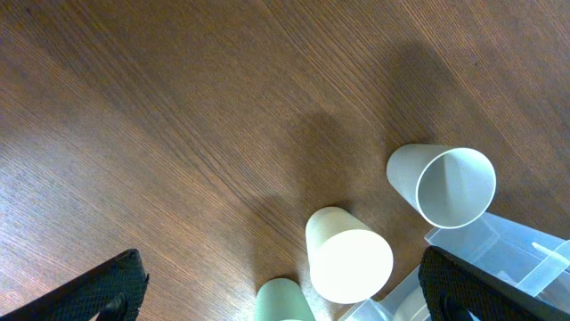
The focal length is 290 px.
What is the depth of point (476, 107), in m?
0.334
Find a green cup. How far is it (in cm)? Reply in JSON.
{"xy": [281, 304], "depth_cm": 29.6}
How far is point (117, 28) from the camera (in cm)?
27.4
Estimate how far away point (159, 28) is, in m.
0.279
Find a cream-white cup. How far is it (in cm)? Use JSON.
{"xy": [442, 177], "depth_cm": 32.0}
